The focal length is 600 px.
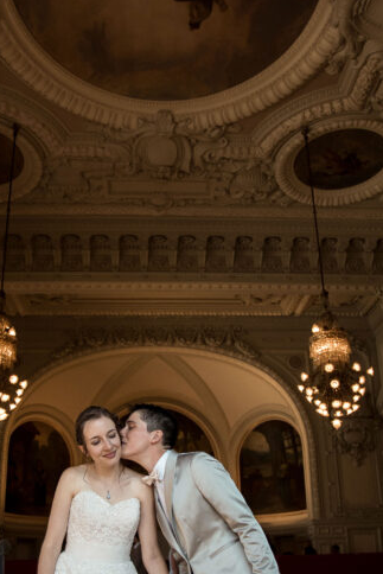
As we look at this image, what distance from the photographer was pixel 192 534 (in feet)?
6.37

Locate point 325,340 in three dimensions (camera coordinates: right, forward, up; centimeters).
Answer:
(180, 806, -76)

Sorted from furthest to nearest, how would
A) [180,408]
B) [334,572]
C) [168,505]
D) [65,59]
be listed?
[180,408] > [65,59] > [334,572] > [168,505]

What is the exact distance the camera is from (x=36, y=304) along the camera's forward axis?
1246 centimetres

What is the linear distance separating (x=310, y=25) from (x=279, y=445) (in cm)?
976

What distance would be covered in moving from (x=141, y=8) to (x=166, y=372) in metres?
9.22

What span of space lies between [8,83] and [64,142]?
113 centimetres

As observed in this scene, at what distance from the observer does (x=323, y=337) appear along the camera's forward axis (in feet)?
26.5

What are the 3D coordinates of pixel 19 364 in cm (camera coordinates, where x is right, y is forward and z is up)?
(-368, 1255, -169)

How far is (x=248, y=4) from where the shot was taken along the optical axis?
7.54 m

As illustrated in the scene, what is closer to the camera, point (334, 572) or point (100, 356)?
point (334, 572)

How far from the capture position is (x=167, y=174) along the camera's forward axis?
9562 millimetres

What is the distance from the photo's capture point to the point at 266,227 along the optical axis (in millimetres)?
10573

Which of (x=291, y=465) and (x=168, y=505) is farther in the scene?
(x=291, y=465)

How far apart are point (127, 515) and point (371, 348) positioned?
11620 millimetres

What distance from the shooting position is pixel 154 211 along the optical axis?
10.2 meters

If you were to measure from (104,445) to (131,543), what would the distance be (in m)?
0.39

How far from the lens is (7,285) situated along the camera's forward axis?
10.1 metres

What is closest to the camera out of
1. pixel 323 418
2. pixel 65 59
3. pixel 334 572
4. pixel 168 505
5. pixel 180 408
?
pixel 168 505

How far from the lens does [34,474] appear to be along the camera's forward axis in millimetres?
13535

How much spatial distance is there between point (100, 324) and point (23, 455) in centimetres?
368

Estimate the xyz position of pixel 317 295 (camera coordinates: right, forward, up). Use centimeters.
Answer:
(228, 1106, -22)

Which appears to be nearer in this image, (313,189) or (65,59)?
(65,59)
